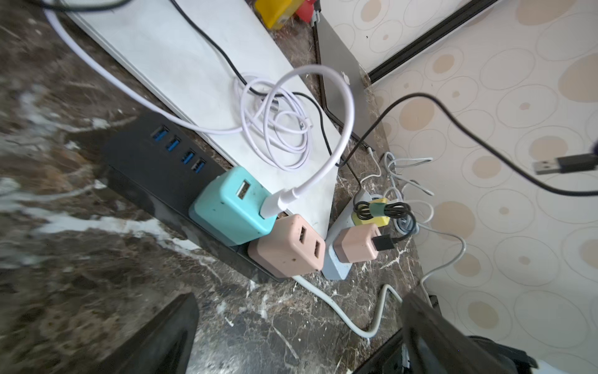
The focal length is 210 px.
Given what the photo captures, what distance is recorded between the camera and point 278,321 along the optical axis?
20.3cm

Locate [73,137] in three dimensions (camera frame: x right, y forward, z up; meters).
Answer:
(-0.142, 0.133, 0.030)

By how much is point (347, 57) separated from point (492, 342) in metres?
0.627

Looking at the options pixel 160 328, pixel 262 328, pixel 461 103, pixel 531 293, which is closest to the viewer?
pixel 160 328

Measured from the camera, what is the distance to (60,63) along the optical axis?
0.456ft

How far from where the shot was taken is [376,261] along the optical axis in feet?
1.273

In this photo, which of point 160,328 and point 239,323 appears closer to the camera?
point 160,328

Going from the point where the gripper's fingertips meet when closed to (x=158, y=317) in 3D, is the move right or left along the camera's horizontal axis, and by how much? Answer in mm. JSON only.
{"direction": "left", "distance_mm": 52}

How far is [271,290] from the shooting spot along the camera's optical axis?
8.12 inches

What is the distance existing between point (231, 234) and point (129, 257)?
0.068 meters

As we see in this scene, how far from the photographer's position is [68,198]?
12.4cm

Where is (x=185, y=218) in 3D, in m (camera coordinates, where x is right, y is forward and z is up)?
(-0.075, 0.141, -0.020)

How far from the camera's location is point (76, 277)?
11.7cm

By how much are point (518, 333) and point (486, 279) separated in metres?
0.112

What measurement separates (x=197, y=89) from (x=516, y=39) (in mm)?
813

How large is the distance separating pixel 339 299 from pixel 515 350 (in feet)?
0.786

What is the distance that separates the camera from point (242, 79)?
230 mm

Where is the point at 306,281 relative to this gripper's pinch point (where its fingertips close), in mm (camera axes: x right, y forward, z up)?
(11, 137, -48)

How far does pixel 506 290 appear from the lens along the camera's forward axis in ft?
1.652

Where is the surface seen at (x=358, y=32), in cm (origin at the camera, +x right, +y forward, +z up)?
(19.6, 66.4, 45.7)

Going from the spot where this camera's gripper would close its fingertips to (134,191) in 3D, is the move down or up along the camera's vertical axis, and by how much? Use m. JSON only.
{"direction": "up", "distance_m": 0.047}

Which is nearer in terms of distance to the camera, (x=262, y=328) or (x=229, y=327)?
(x=229, y=327)

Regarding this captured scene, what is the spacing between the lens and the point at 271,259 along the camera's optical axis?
6.07 inches

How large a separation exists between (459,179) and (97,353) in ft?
2.486

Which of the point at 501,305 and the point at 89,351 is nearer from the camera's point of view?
the point at 89,351

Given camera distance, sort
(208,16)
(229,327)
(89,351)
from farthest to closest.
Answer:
(208,16) → (229,327) → (89,351)

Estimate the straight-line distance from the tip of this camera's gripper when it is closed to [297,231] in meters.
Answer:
0.054
